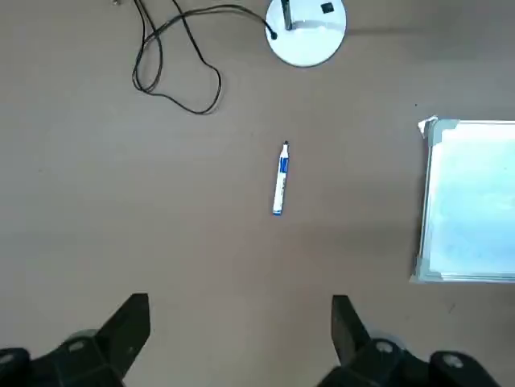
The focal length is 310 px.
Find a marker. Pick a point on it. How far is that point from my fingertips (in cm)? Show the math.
Where the fingertips would meet: at (242, 299), depth ≈ 15.6 cm
Marker: at (283, 157), depth ≈ 57.1 cm
Ahead = object depth - fingertip depth = 57.1 - 15.6 = 41.5 cm
Right of the fingertips ≈ 5.3 cm
Down from the fingertips ≈ -12.4 cm
Total distance = sqrt(ahead^2 + right^2 + down^2) = sqrt(41.5^2 + 5.3^2 + (-12.4)^2) = 43.6 cm
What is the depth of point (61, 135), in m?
0.596
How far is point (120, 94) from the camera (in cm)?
58.2
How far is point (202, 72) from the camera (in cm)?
56.9
